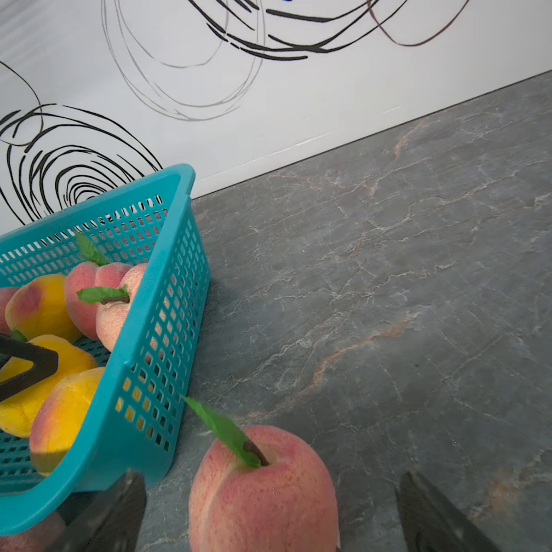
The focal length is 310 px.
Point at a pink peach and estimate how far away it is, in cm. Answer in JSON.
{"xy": [260, 497], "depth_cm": 13.0}
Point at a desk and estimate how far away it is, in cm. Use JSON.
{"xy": [461, 286], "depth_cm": 22.8}
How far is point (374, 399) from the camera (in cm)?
20.2
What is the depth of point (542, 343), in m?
0.186
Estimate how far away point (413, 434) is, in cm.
18.2
